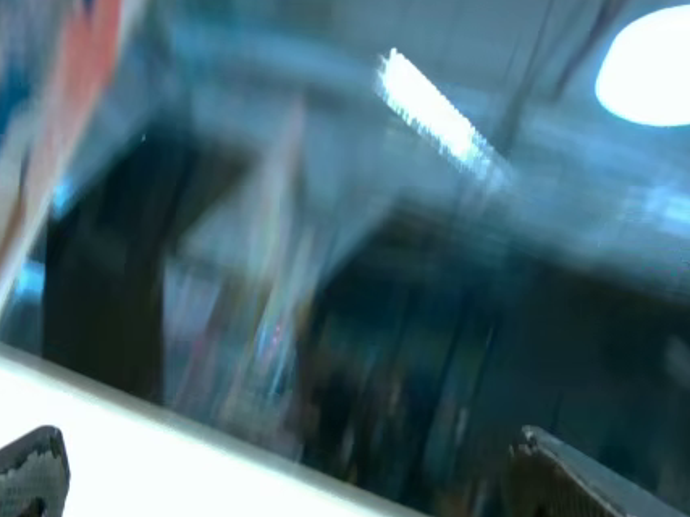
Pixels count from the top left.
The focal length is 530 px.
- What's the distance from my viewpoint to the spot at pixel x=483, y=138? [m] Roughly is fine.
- 2.3 m.
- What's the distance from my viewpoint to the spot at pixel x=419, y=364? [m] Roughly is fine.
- 2.0 m.
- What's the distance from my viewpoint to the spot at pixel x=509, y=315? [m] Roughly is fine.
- 2.1 m.
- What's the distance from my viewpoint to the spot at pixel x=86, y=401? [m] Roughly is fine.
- 0.7 m.
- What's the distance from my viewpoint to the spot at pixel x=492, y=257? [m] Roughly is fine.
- 2.2 m.
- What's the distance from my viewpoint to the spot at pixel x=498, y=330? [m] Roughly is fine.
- 2.1 m.
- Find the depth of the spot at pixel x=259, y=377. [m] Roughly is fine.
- 2.0 m.
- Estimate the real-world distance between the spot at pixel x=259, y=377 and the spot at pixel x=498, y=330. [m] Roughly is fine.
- 0.9 m.
